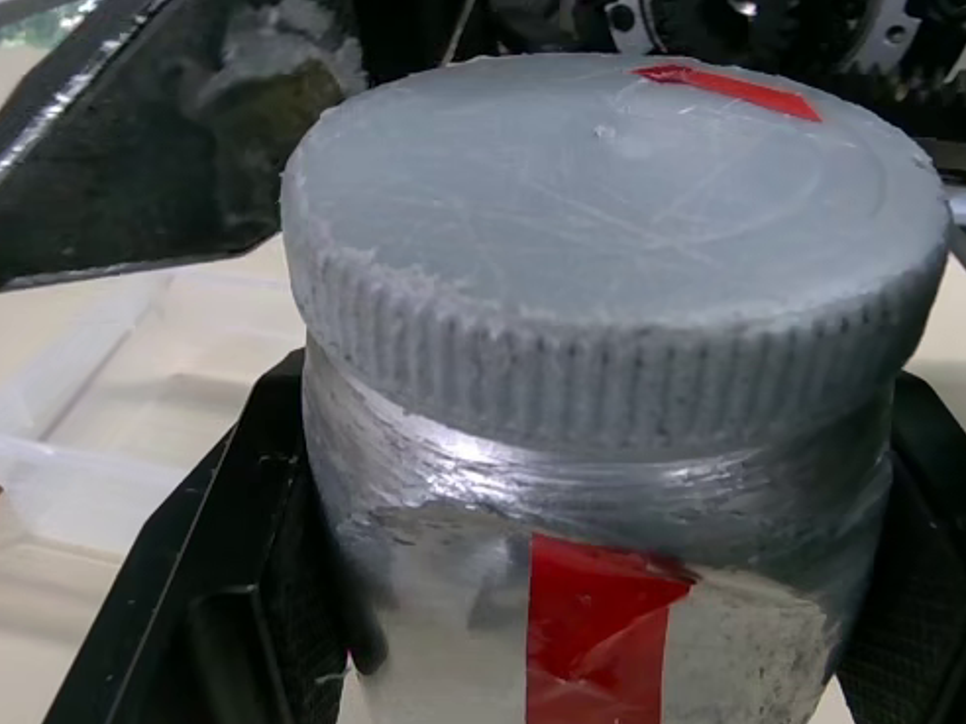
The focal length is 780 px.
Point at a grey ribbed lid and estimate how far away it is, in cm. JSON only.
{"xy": [556, 250], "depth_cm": 5.3}
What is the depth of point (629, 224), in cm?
5.5
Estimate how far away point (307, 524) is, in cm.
6.6
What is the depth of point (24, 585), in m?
0.23
